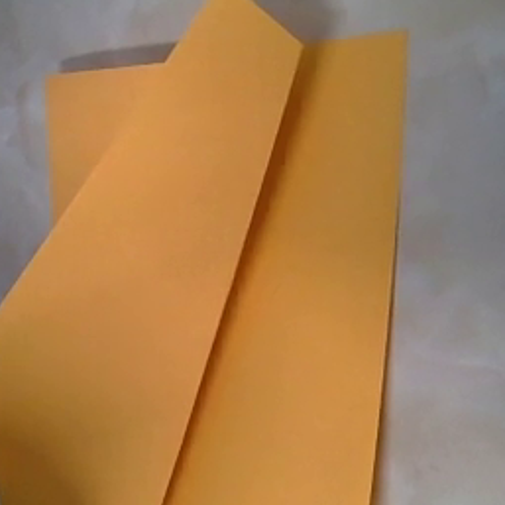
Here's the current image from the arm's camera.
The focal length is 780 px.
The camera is 4.2 inches above the work surface.
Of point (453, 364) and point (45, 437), point (453, 364) is lower.
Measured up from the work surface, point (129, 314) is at 0.6 inches.
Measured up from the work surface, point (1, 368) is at 1.2 inches.
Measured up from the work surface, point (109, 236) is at 0.7 inches.
